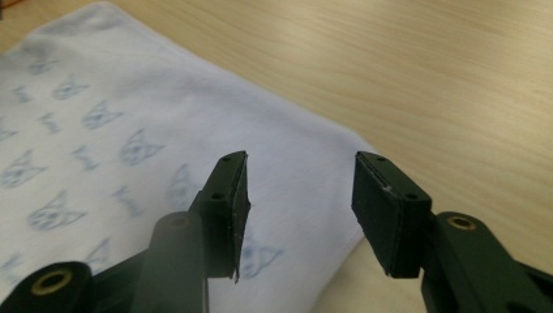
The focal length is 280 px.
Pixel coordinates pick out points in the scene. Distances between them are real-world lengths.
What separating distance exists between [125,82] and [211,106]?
83 millimetres

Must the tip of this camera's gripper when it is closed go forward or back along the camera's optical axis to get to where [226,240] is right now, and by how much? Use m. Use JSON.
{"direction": "back", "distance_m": 0.040}

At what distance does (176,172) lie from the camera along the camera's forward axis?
0.181 meters

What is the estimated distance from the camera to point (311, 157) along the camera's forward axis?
0.178m

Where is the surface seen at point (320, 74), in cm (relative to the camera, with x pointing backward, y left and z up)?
(-21.8, -3.4, 6.3)

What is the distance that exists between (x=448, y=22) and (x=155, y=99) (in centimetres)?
25.2

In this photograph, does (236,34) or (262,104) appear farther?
(236,34)

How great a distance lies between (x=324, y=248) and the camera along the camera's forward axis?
147 mm

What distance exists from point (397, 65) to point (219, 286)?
0.197m

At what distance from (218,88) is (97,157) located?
0.098 m

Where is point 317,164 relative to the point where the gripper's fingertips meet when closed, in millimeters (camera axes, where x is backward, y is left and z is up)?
(-62, -17, 1)

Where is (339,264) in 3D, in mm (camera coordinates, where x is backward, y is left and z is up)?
(-143, -32, -54)

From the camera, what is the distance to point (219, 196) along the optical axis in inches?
2.89

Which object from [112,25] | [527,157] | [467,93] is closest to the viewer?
[527,157]

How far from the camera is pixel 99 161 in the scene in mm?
191

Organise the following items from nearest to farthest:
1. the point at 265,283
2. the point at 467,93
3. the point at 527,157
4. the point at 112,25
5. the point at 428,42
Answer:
the point at 265,283
the point at 527,157
the point at 467,93
the point at 428,42
the point at 112,25

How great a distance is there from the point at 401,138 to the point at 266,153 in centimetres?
8.6

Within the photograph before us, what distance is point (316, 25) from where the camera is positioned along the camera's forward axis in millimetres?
255

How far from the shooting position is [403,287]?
0.440ft

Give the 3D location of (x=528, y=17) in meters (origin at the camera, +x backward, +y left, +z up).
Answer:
(-0.236, -0.211, 0.116)

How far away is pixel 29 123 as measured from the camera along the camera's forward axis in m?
0.217

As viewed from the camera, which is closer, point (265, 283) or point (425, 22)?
point (265, 283)

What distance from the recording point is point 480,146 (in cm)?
17.2

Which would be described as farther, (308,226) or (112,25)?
(112,25)

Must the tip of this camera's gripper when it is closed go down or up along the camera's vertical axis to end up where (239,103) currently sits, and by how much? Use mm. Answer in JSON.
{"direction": "up", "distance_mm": 45}

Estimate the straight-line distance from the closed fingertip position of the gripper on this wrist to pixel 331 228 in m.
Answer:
0.056
